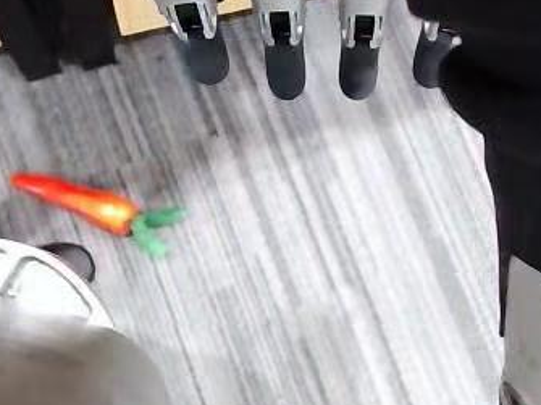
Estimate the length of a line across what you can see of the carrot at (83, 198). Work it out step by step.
Physical size ≈ 13.4 cm
Edges: (29, 173), (131, 221)
Size in pixels = √((131 - 29)² + (221 - 173)²) = 113 px
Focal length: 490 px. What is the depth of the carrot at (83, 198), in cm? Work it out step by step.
Depth = focal length · physical size / size in pixels = 490 · 13.4 / 113 = 58.1 cm
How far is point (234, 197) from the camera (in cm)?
64.9
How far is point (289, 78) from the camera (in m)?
0.190
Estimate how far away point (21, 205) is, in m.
0.587
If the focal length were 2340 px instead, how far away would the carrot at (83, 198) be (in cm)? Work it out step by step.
Depth = focal length · physical size / size in pixels = 2340 · 13.4 / 113 = 277.5 cm
